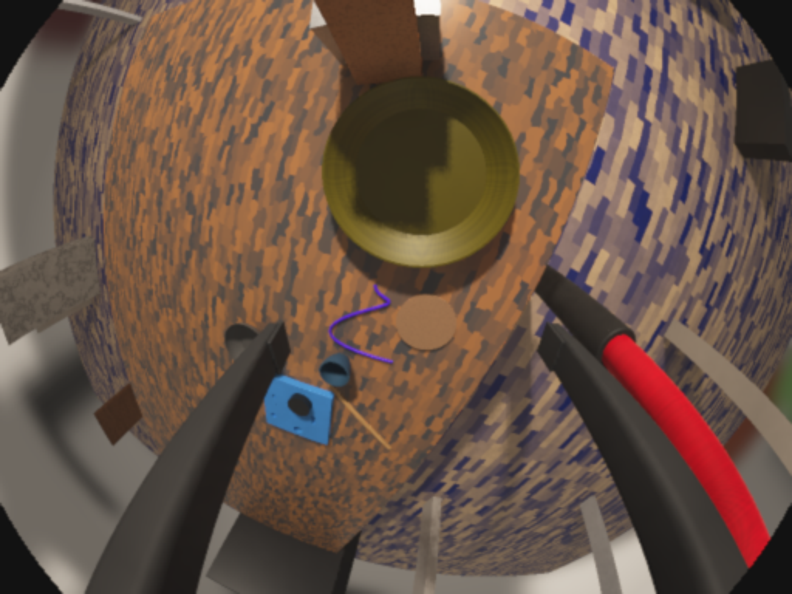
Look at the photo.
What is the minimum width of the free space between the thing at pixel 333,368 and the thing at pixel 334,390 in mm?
Approximately 38 mm.
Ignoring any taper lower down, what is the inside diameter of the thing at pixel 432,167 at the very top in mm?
Approximately 240 mm.
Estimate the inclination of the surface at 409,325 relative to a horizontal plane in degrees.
Approximately 0°.
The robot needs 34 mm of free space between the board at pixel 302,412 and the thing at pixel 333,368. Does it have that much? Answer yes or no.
Yes.
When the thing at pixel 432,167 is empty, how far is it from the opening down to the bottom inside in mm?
Approximately 29 mm.
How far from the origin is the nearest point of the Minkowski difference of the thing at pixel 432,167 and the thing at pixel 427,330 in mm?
Approximately 55 mm.
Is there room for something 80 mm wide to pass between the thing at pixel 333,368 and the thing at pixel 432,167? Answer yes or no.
Yes.
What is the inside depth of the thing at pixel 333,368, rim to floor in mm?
Approximately 37 mm.
